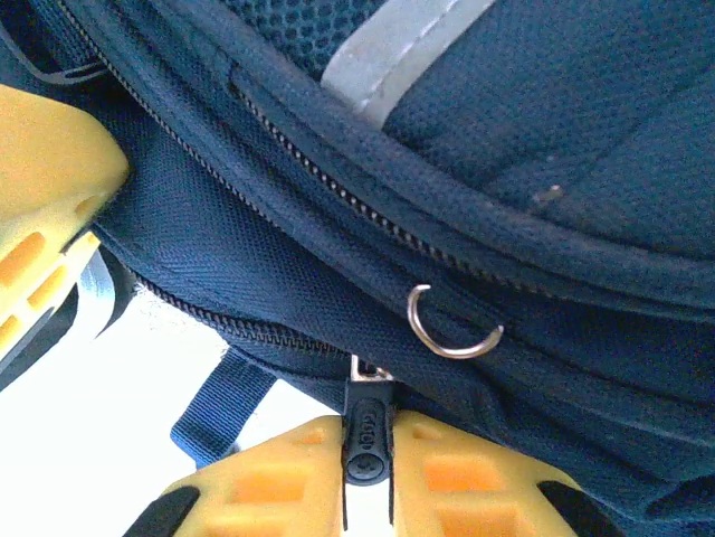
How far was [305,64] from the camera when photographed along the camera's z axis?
0.059m

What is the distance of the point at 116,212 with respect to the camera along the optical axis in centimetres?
9.2

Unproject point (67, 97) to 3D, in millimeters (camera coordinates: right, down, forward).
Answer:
(-63, -36, 92)

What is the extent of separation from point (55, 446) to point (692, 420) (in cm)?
26.7

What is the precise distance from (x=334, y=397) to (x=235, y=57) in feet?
0.239

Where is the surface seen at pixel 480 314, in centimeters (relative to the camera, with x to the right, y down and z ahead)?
(1.8, 0.7, 6.6)

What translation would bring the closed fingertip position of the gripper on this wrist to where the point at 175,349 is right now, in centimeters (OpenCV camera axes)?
(-8.3, 0.0, 9.8)

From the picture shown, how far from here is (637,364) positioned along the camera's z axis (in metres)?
0.063

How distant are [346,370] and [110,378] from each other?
16.5cm

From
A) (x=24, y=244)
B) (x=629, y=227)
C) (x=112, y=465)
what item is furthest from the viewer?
(x=112, y=465)

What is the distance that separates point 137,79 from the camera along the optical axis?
7.5 centimetres

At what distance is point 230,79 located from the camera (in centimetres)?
6.3

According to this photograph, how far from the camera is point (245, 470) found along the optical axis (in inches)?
2.68

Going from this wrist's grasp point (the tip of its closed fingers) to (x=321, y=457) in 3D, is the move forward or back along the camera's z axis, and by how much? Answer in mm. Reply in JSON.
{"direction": "back", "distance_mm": 22}

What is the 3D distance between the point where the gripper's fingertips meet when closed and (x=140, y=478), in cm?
16.4

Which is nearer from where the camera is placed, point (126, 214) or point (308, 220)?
point (308, 220)

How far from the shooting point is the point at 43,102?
7.9cm

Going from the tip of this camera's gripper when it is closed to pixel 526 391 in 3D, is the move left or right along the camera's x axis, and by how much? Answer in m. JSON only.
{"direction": "right", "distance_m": 0.028}

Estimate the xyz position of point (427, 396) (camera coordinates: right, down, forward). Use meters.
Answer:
(0.012, 0.023, 0.078)

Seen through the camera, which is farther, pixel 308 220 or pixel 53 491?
pixel 53 491

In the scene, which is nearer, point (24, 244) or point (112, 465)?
point (24, 244)

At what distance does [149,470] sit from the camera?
0.201 m

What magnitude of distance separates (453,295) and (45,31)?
3.88 inches

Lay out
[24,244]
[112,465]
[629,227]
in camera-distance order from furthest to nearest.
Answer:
[112,465], [24,244], [629,227]

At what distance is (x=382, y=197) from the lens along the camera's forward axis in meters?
0.060

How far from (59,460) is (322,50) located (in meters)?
0.253
